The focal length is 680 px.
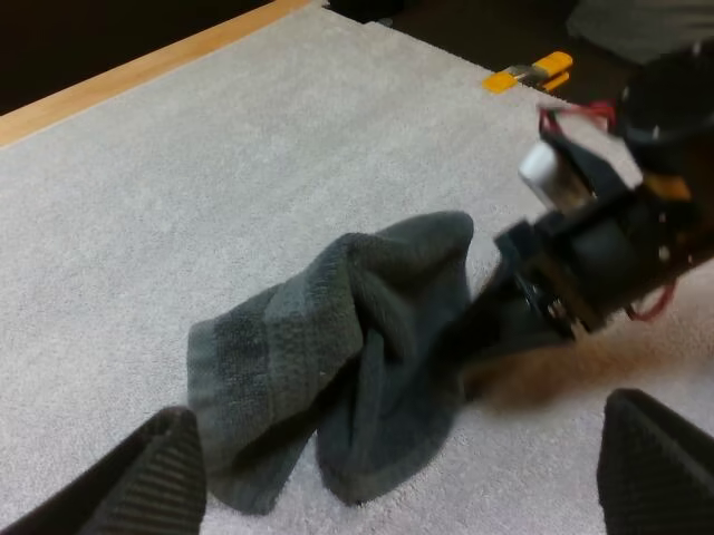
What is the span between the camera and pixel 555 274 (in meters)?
0.353

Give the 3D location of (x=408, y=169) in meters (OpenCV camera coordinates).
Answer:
(0.036, -0.102, 0.631)

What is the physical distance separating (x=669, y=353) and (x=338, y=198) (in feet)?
0.964

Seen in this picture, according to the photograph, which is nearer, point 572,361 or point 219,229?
point 572,361

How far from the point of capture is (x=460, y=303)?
449 mm

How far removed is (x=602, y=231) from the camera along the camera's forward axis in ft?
1.139

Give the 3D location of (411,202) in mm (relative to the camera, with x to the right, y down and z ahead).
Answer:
(36, -68, 599)

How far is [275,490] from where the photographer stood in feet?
1.335

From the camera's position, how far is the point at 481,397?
0.458 metres

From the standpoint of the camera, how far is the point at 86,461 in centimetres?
41.9

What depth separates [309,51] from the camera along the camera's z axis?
0.784 m

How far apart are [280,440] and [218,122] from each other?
0.377 m

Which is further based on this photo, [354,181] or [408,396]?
[354,181]

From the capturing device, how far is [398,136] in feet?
2.197

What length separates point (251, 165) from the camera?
631mm

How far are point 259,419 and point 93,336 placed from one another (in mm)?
189

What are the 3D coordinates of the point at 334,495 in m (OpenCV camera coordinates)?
(-0.022, 0.129, 0.407)

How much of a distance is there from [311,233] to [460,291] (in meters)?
0.170

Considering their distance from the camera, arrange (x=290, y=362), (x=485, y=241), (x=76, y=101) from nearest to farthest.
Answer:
(x=290, y=362) → (x=485, y=241) → (x=76, y=101)

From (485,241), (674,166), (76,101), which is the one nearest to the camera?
(674,166)

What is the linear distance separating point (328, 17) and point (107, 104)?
303 mm

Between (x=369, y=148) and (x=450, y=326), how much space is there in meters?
0.282

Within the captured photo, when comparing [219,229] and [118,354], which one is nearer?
[118,354]
